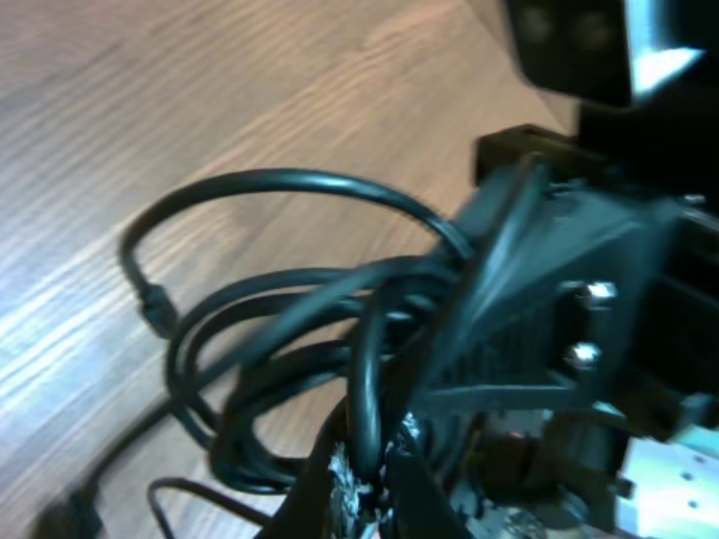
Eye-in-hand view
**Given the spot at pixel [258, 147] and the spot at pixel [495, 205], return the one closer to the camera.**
the spot at pixel [495, 205]

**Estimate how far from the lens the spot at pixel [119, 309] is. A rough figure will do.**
36 centimetres

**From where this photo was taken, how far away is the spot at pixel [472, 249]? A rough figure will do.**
12 centimetres

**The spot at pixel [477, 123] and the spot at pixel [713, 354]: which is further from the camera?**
the spot at pixel [477, 123]

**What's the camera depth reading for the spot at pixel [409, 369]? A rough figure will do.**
11 centimetres

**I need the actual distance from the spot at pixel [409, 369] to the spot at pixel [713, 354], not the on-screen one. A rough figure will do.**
8 centimetres

